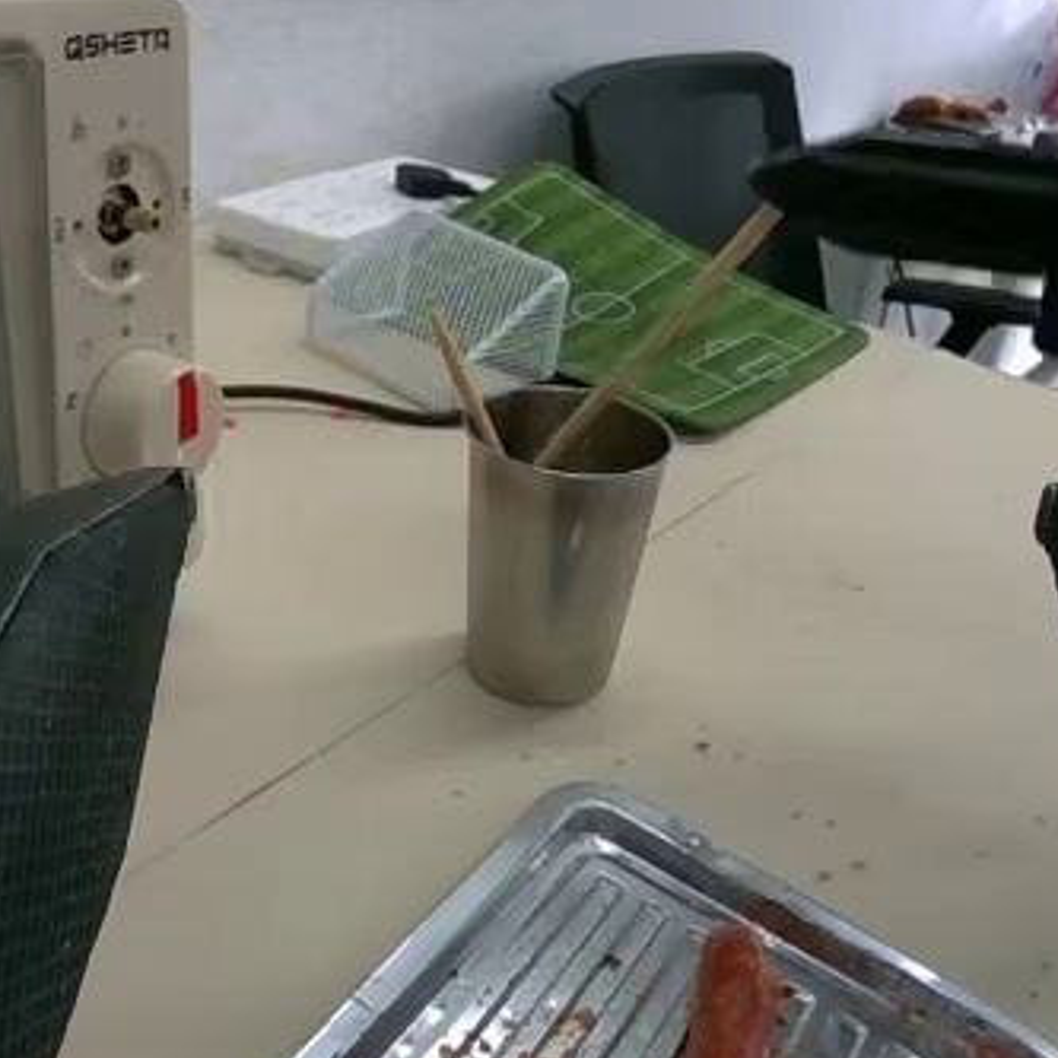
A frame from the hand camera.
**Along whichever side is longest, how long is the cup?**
Approximately 8.1 centimeters

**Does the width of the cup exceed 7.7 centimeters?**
No

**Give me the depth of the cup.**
Approximately 36.7 centimeters

